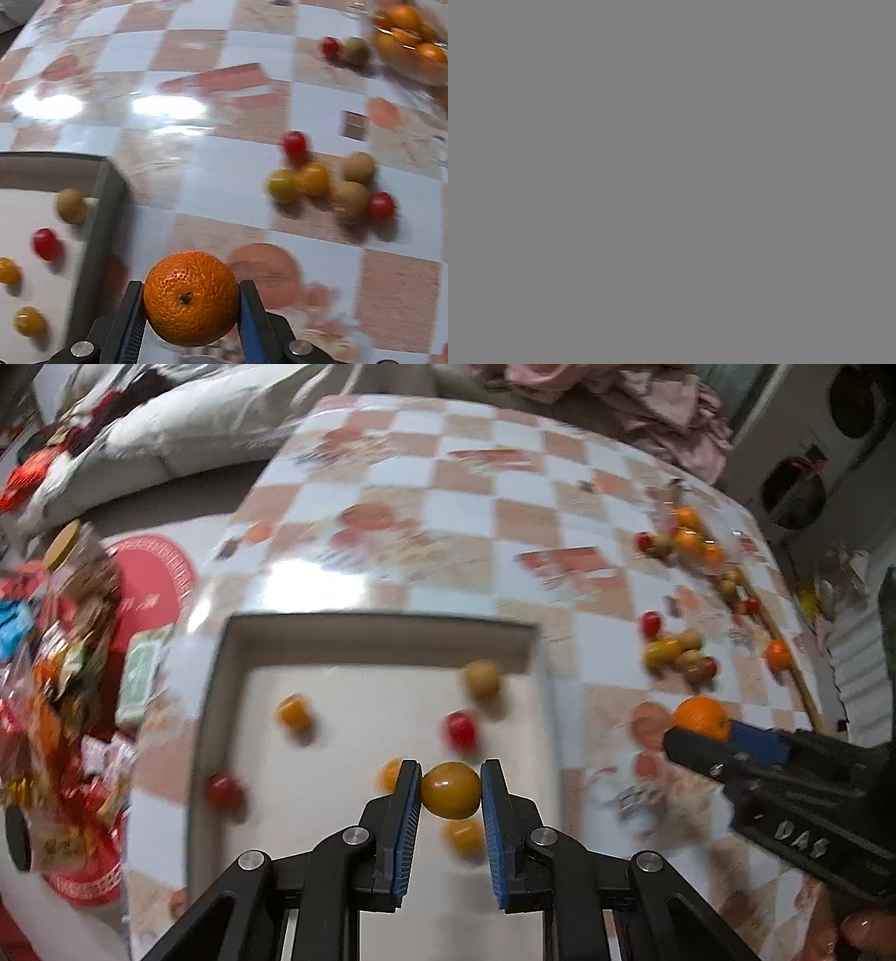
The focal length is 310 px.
1. What is the depth value of the checkered table @ (197, 80)? I need it in inches. Answer in JSON.
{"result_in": 10.2}
2. What's the camera depth reading for the mandarin @ (191, 298)? I need it in inches. Answer in JSON.
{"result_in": 3.8}
3. How far is the spot at pixel (251, 6) from me, looking through this camera? I need it in inches. Answer in JSON.
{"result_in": 11.8}
4. Estimate depth: the spot at pixel (245, 191). I need it in inches. Answer in JSON.
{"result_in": 8.4}
5. Along the camera's optical axis, how much farther is the spot at pixel (16, 43) than the spot at pixel (73, 271)? I need it in inches. Answer in JSON.
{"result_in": 5.9}
6. What's the camera depth reading for the spot at pixel (123, 251)? I need it in inches. Answer in JSON.
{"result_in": 8.1}
